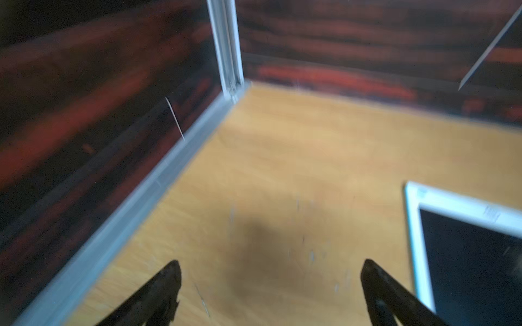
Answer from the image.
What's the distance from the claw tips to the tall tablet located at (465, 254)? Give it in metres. 0.229 metres.
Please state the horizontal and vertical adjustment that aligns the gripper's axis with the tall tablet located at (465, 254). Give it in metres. 0.207 metres right and 0.075 metres down.
